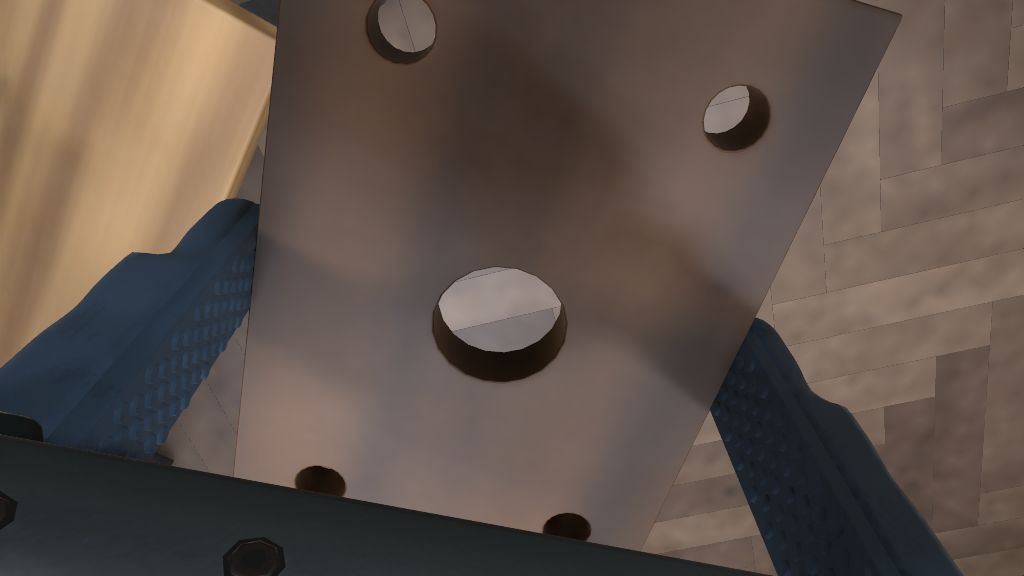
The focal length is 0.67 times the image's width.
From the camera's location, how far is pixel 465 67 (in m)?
0.118

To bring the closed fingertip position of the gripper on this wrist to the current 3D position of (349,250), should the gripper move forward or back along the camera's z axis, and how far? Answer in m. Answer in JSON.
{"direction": "back", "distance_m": 0.019}

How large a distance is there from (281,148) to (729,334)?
95 mm

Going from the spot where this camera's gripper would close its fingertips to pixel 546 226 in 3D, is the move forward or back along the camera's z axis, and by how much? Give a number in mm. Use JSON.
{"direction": "back", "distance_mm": 21}

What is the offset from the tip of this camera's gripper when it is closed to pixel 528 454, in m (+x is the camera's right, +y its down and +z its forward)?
(0.006, 0.035, 0.005)

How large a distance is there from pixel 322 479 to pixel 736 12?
137mm

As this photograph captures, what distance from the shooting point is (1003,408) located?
1447 mm

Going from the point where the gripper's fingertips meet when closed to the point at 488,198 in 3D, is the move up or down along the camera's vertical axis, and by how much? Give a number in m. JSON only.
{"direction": "up", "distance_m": 0.019}

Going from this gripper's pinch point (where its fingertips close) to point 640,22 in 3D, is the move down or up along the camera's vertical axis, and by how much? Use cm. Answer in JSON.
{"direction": "up", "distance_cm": 4.7}

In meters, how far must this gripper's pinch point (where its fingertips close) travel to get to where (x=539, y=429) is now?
0.030

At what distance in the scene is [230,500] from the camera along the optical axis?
0.060 metres

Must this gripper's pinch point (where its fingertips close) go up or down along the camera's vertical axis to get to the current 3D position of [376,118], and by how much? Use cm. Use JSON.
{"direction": "up", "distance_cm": 3.2}

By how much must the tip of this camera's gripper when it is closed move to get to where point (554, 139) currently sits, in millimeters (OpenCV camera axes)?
(10, -29, -29)

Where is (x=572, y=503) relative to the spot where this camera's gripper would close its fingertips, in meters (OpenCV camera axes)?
(0.017, 0.048, 0.013)

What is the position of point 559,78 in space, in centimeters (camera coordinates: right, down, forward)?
(0.8, -3.6, 11.9)

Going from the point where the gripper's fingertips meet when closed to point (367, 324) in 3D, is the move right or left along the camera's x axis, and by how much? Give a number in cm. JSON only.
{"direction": "left", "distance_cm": 2.7}

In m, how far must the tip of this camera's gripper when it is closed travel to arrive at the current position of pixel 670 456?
0.053

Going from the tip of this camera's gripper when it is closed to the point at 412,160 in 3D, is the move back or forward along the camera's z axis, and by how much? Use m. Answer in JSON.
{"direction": "back", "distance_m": 0.027}

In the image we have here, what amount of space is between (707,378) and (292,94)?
100mm

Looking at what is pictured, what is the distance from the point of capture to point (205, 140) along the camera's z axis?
44.3cm
